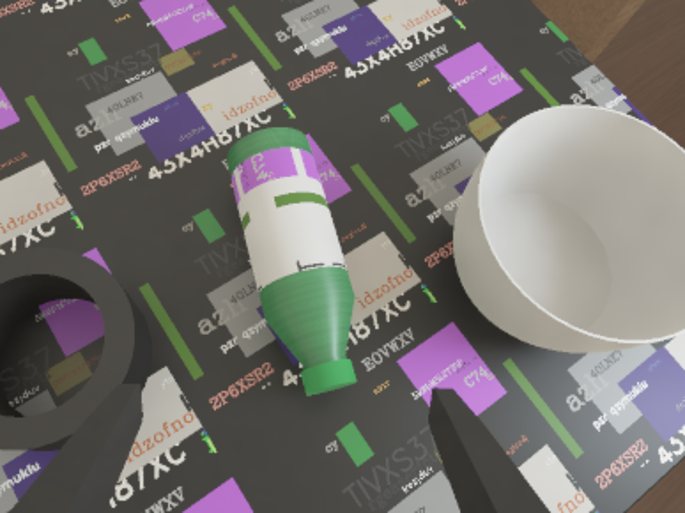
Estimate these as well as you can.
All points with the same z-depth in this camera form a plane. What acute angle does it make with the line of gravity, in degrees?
67°.
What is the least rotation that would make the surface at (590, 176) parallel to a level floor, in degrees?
74°.
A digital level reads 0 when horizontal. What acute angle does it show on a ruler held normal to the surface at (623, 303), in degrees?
25°.
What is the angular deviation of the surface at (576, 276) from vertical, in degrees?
90°.
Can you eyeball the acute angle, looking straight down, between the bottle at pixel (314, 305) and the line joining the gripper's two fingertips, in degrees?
75°.
